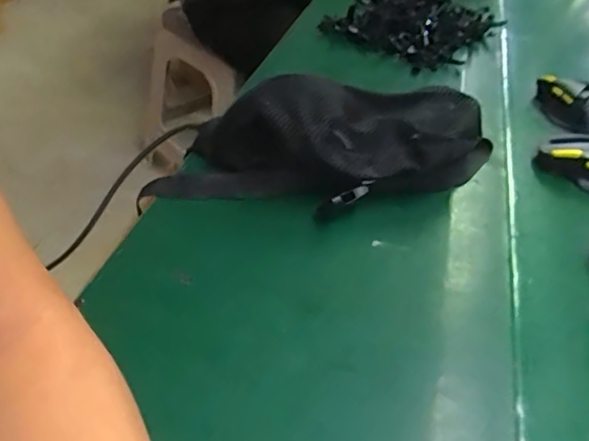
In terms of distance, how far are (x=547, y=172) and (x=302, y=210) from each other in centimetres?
27.3

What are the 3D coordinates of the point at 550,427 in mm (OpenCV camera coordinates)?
(163, 132, 359)

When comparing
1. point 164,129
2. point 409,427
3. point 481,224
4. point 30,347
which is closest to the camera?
point 30,347

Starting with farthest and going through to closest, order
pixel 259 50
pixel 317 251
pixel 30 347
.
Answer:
pixel 259 50 > pixel 317 251 > pixel 30 347

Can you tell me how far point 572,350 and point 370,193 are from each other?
189mm

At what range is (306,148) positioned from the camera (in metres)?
0.441

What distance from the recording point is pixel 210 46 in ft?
4.035

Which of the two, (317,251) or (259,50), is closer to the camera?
(317,251)

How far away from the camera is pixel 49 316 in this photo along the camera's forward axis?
275 mm

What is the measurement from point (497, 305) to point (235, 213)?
0.223 meters

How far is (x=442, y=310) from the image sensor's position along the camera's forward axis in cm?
42.0

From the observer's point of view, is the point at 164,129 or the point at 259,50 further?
the point at 164,129

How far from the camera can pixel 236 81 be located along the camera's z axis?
1.224 m

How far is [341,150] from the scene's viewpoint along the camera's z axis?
459 mm

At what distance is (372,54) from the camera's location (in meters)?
0.736

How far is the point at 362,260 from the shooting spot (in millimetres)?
444

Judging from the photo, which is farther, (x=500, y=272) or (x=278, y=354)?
(x=500, y=272)

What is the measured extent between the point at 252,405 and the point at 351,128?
237mm

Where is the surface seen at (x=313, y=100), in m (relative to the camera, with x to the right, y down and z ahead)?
(0.016, -0.102, 0.462)

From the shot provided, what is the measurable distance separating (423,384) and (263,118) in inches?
9.41

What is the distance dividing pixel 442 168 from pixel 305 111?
13.5 centimetres

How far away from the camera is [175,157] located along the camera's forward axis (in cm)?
142.1

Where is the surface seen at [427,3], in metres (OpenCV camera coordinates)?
(0.192, -0.314, 0.786)
